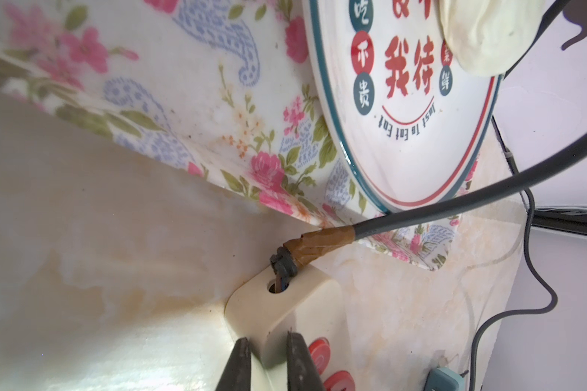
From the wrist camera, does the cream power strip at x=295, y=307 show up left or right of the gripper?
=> right
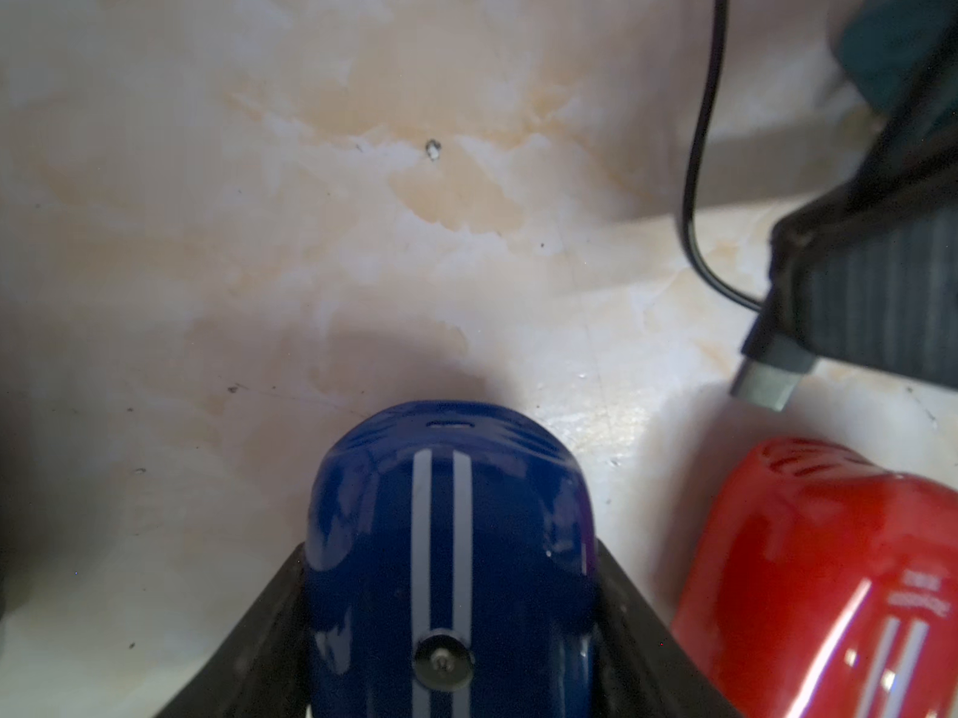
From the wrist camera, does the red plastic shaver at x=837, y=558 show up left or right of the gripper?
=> right
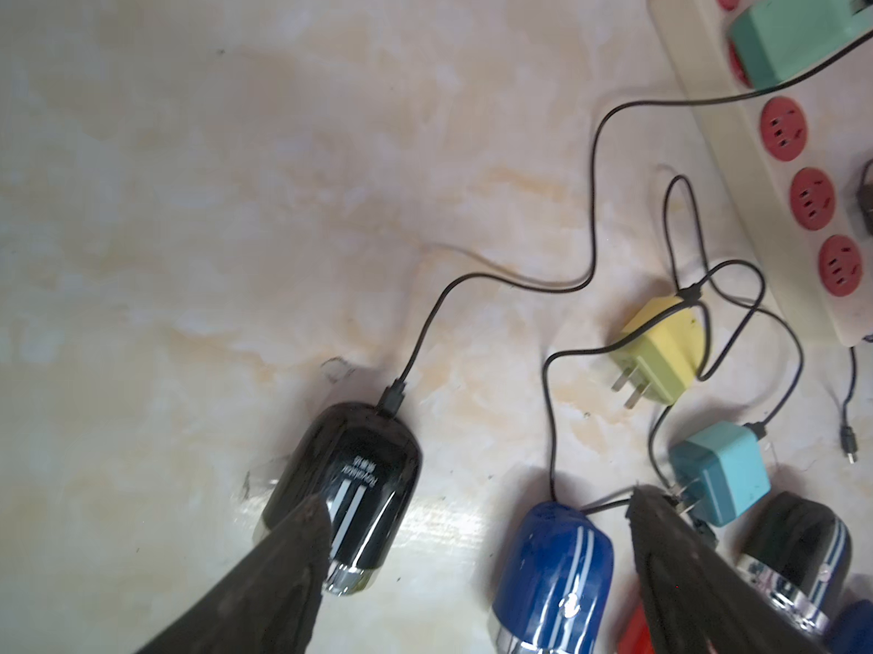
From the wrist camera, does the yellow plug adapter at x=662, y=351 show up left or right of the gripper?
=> right
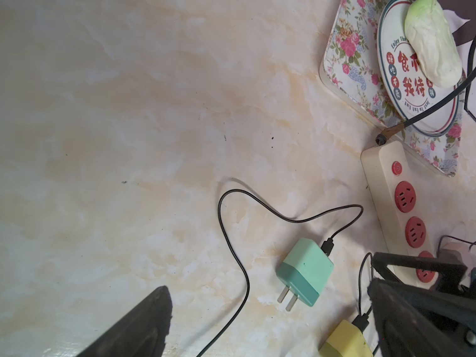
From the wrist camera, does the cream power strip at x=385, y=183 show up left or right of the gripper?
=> right
